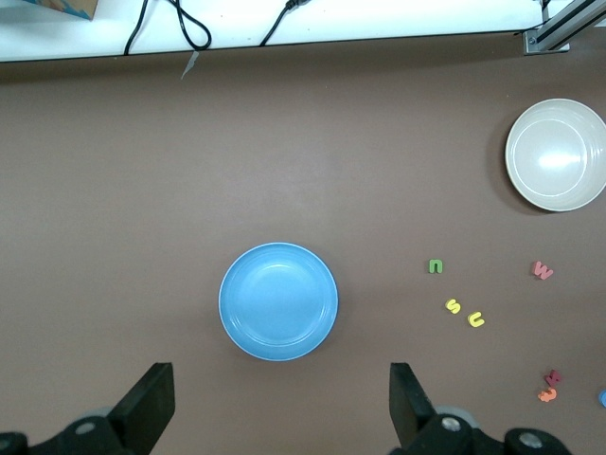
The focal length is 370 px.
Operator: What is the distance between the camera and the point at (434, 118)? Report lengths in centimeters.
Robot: 64.8 centimeters.
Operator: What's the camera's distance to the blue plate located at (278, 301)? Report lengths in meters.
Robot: 0.629 meters.
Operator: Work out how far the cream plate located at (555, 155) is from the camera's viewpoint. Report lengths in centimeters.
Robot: 65.4 centimeters.
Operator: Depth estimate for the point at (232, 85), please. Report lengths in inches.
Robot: 24.8 inches.
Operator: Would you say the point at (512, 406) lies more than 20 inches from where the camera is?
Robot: Yes.
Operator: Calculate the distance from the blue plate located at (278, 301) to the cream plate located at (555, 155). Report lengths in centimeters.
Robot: 55.8 centimeters.
